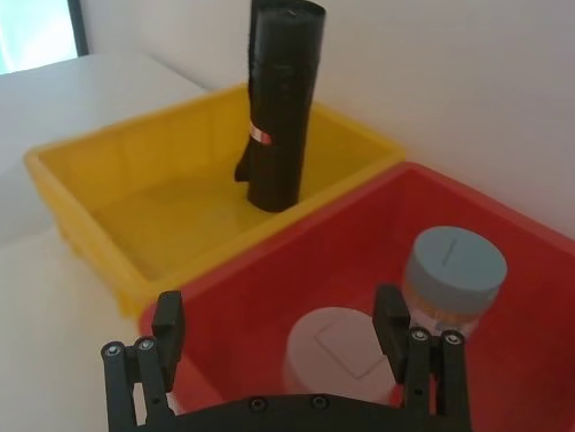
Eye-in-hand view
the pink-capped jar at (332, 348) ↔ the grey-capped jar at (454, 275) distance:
83 mm.
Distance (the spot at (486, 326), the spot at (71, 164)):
319 mm.
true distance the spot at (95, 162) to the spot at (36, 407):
183 mm.
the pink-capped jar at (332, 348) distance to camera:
196 mm.
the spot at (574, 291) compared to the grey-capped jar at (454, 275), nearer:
The grey-capped jar at (454, 275).
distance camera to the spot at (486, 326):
312 mm.
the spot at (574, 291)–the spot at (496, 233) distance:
55 mm.
